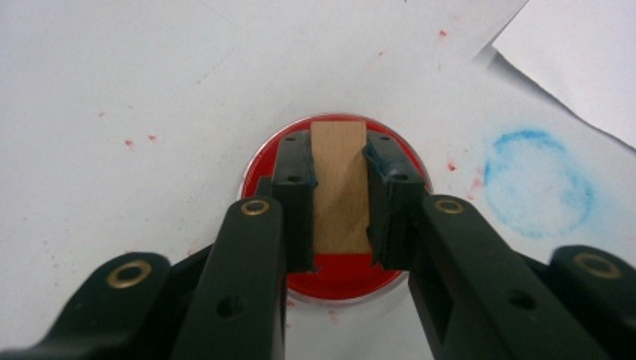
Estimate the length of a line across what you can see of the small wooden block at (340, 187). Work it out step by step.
Actual size ≈ 4.0 cm
Edges: (339, 121), (342, 253)
Size in pixels = √((342 − 339)² + (253 − 121)²) = 132 px
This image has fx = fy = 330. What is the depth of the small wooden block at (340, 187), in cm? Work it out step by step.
Depth = focal length × actual size ÷ size in pixels = 330 × 4.0 ÷ 132 = 10.0 cm
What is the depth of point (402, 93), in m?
0.158
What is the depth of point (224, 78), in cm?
16.8
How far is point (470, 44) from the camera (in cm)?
16.3
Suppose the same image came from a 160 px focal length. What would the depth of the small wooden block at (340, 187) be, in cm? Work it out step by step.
Depth = focal length × actual size ÷ size in pixels = 160 × 4.0 ÷ 132 = 4.8 cm
